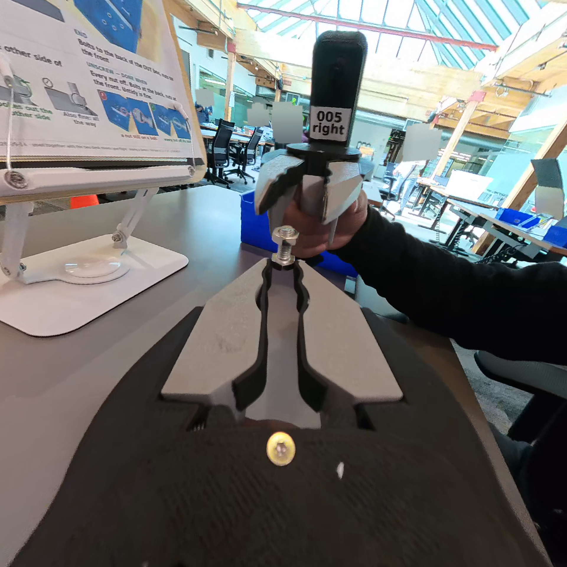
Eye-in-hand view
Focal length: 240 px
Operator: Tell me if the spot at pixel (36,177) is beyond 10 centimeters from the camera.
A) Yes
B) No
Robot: A
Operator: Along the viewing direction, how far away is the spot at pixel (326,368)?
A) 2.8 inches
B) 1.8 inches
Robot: A
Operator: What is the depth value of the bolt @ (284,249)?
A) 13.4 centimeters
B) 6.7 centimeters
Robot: A
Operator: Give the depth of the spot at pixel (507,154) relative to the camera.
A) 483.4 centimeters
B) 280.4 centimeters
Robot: A
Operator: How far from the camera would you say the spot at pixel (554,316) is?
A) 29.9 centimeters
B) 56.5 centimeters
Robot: A
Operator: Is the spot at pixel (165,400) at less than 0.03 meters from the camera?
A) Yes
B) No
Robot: B
